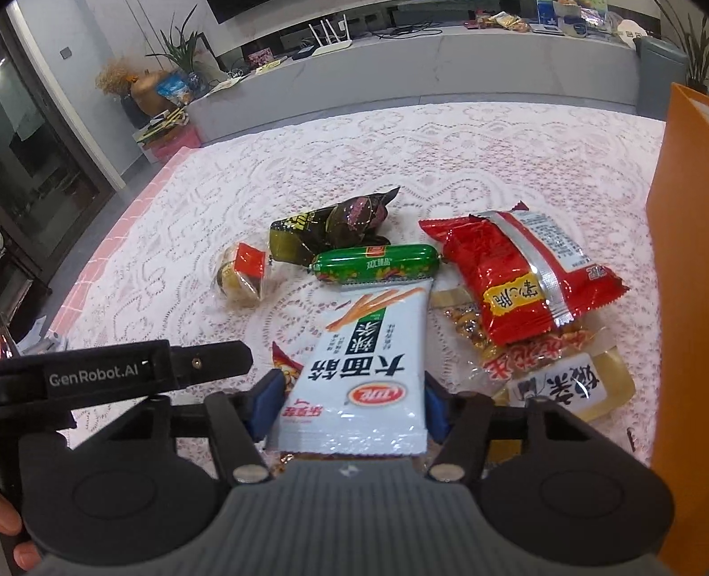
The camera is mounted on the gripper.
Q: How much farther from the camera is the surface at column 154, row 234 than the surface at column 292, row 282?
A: 143 millimetres
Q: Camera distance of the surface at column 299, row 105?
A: 1582 millimetres
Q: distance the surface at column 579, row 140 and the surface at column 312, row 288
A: 312 millimetres
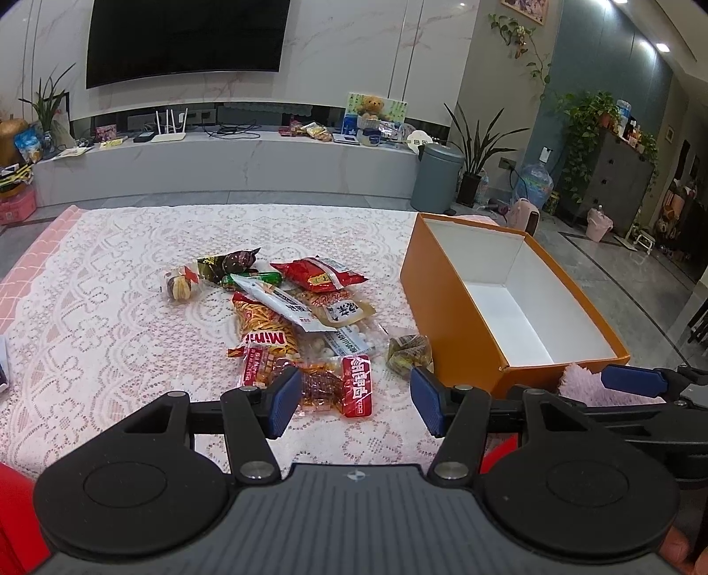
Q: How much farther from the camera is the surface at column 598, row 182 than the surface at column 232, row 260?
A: 1685 millimetres
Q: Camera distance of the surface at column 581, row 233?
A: 2334 millimetres
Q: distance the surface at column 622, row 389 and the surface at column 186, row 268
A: 485 millimetres
